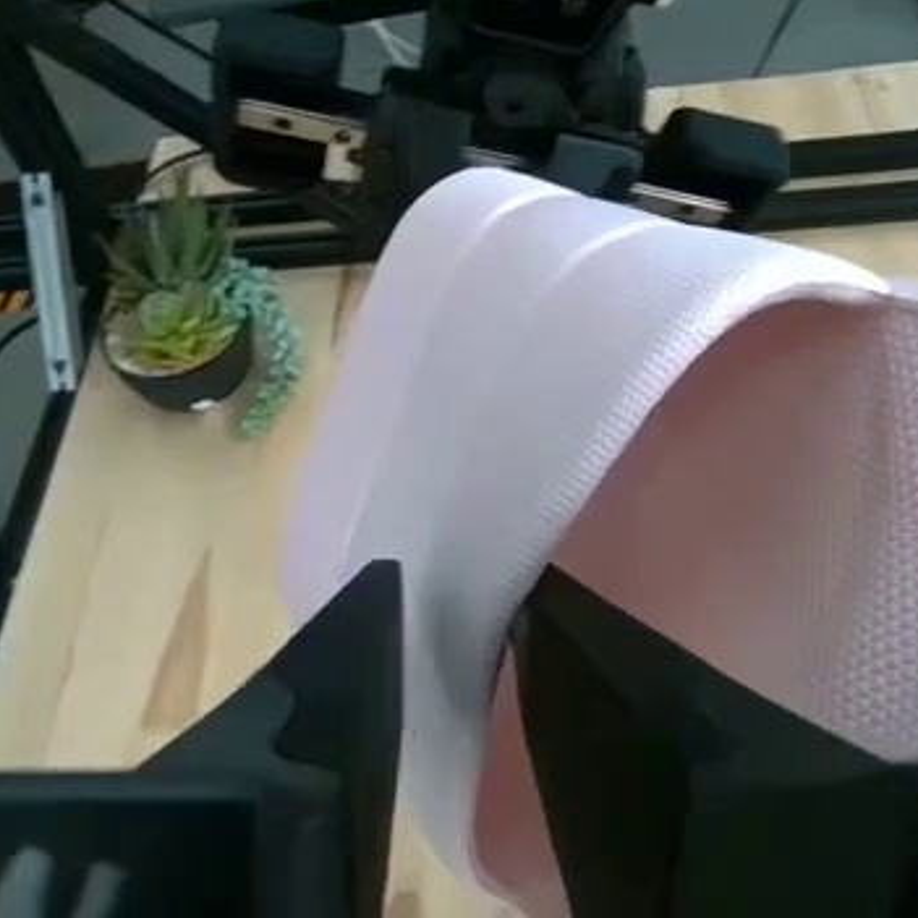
How much should the hand move in the plane perpendicular to the gripper's axis to point right at the pink slide? Use cm. Number only. Positive means right and down.
[6.5, -0.5]
What is the projected distance from the fingertips to the pink slide along the approach direction? Use cm. Number only.
3.0
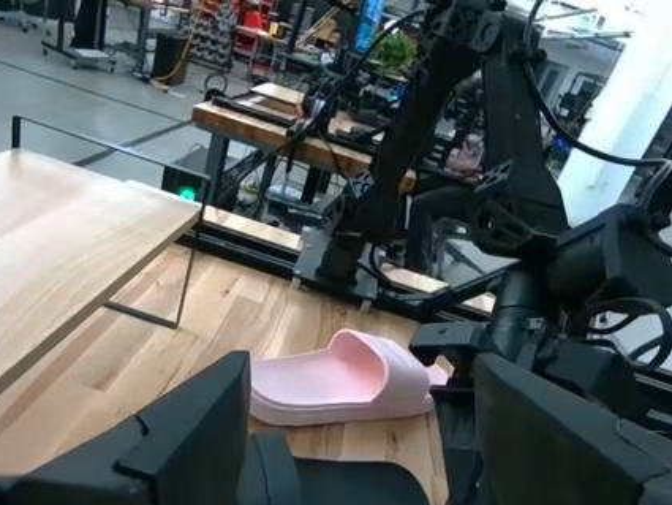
What is the projected distance from the fingertips to the pink slide along the approach direction? Use cm. Number only.
38.2
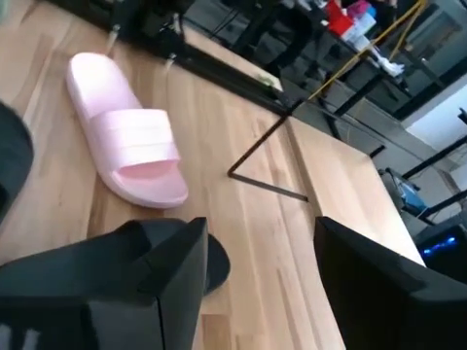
What is the projected distance from the fingertips to the pink slide along the approach direction? Use cm. Number only.
27.1
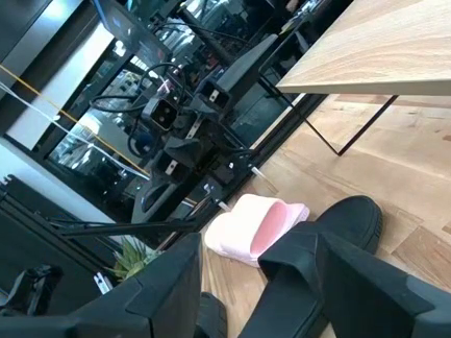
What is the projected distance from the fingertips to the pink slide along the approach direction? Use cm. Number only.
33.4
